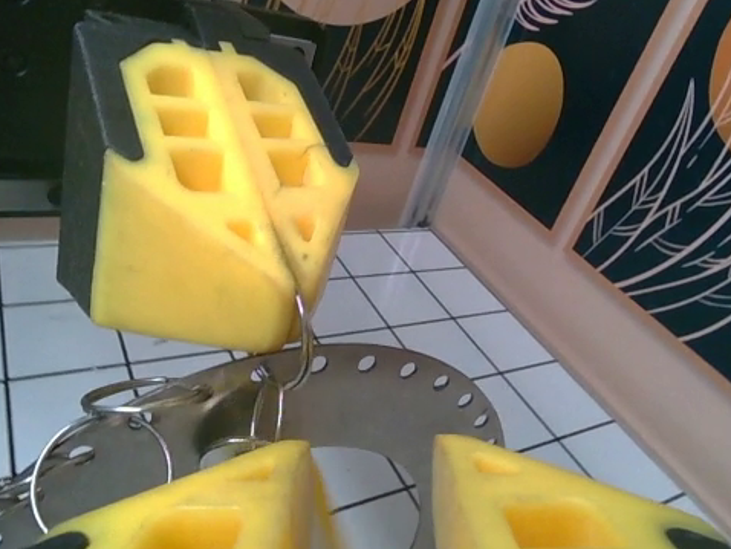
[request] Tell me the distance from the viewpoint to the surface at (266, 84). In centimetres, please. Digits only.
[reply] 13.1
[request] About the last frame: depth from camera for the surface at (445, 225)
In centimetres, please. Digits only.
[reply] 100.5
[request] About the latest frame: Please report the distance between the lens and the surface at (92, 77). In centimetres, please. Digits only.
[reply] 10.6
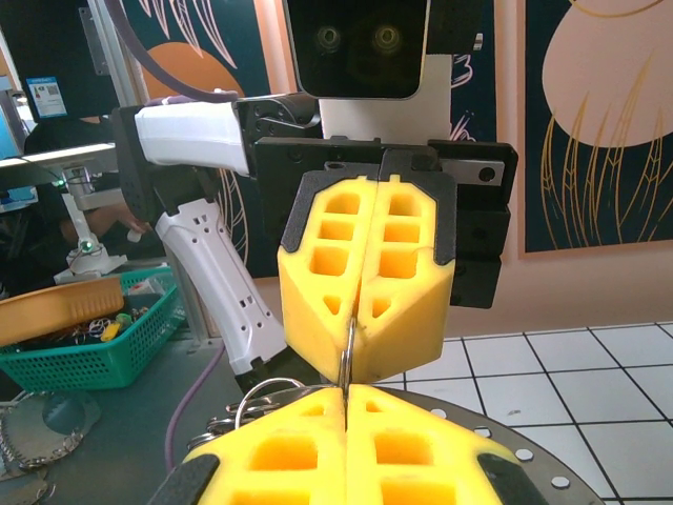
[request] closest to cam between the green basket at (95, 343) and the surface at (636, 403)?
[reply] surface at (636, 403)
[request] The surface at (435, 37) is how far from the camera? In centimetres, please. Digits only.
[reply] 13.2
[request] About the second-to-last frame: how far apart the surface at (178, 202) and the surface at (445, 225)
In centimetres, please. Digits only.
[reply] 92.5
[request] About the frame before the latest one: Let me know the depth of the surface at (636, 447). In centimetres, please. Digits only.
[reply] 68.3
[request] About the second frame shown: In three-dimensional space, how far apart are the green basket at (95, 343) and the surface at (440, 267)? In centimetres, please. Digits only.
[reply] 74.0
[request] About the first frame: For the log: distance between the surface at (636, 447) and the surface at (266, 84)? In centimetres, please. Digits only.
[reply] 68.2
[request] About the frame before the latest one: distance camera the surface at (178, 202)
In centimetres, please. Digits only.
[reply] 9.7
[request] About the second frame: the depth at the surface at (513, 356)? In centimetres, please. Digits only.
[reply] 63.5
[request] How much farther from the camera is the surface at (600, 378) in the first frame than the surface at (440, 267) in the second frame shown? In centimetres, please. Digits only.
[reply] 65.0
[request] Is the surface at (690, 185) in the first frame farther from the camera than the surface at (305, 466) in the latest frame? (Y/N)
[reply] Y
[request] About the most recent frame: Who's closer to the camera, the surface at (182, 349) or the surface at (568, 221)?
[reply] surface at (568, 221)
